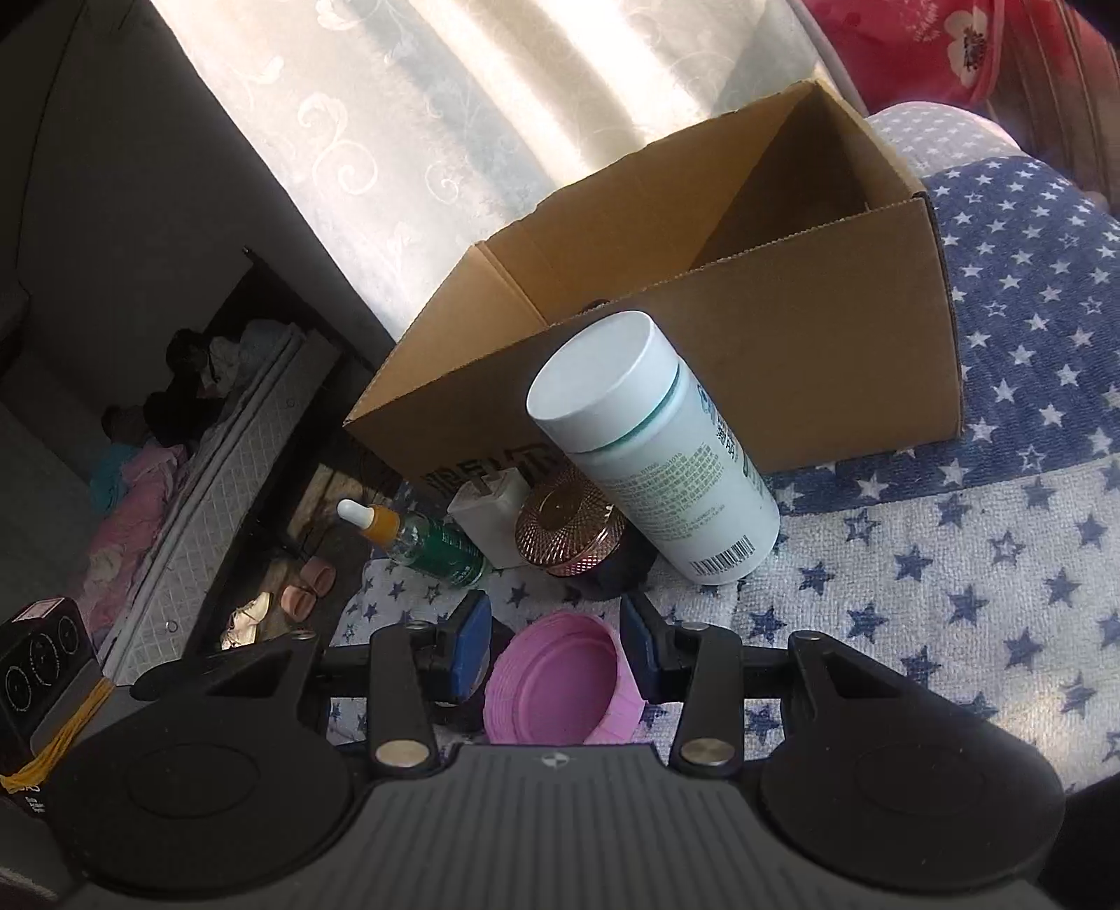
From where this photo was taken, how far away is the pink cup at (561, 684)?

21.1 cm

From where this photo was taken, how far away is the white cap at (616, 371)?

15.1 cm

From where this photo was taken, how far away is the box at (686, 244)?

35.5 cm

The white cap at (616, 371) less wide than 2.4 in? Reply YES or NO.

YES

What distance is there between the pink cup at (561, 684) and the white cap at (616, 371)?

13.5 cm

